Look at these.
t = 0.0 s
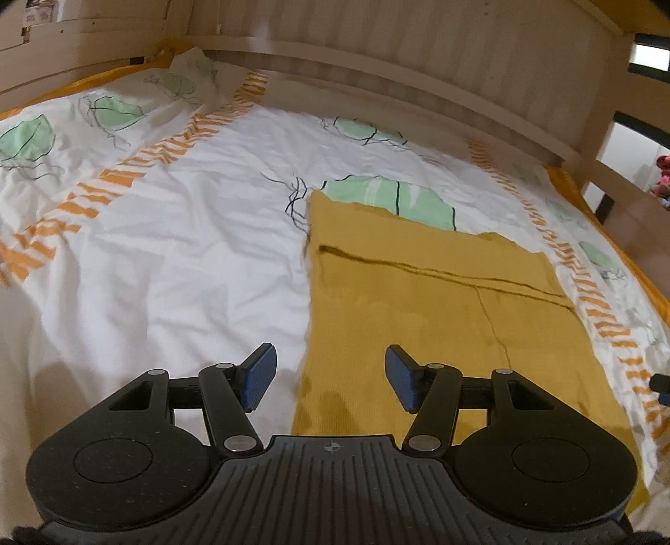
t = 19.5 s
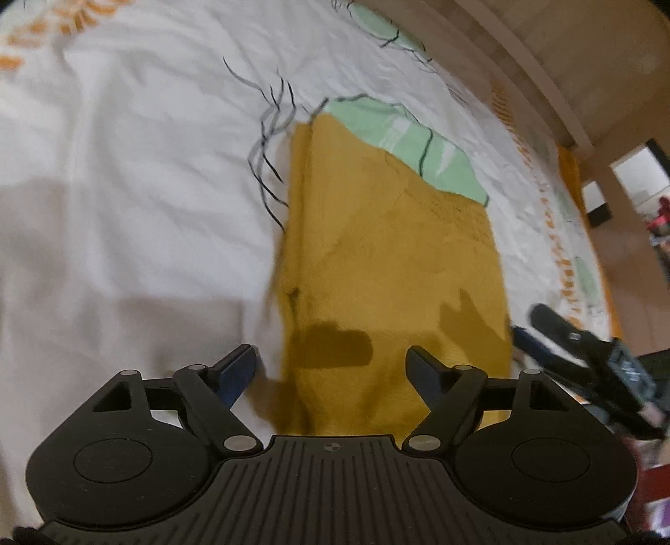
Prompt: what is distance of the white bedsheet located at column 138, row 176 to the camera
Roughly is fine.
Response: 14 cm

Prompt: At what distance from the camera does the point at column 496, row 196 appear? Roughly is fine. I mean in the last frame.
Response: 37 cm

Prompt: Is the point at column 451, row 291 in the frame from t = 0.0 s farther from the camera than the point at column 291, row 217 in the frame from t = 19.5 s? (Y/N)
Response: Y

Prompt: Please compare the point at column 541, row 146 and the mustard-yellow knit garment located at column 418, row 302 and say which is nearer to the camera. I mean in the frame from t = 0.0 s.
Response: the mustard-yellow knit garment located at column 418, row 302

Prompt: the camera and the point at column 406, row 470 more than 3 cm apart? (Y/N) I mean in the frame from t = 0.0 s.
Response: Y

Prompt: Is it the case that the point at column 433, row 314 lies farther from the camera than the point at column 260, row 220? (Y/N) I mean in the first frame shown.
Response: N

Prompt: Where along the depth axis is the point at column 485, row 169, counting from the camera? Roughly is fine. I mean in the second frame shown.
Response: 42 cm

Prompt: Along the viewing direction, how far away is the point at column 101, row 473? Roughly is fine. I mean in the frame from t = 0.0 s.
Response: 4 cm

